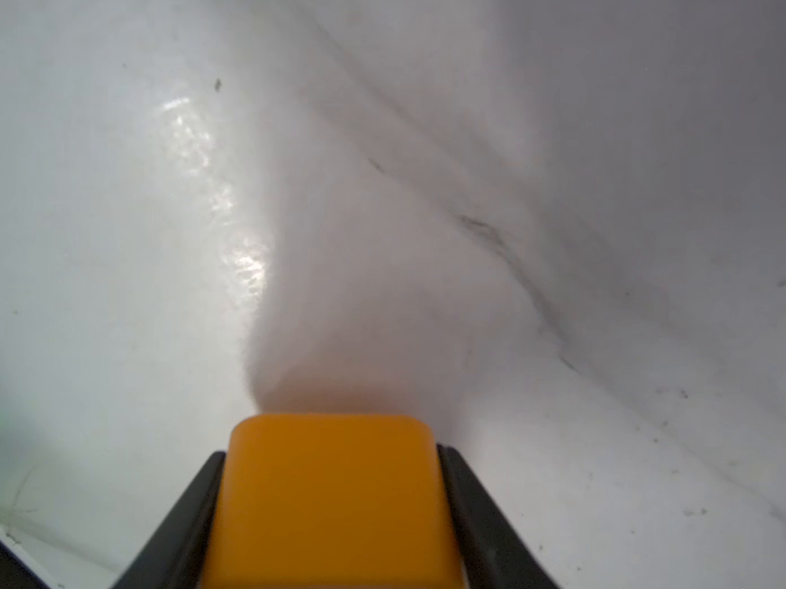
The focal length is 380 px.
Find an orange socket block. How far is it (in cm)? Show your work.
Pixel: (333, 523)
Endpoints: (217, 506), (448, 506)
Span in the image = 448 - 217 = 231 px
Actual span: about 4.5 cm
Distance from the camera = focal length * actual span / span in the image = 380 * 4.5 / 231 = 7.4 cm
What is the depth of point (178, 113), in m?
0.078
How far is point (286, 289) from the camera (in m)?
0.093
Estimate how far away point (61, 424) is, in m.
0.117
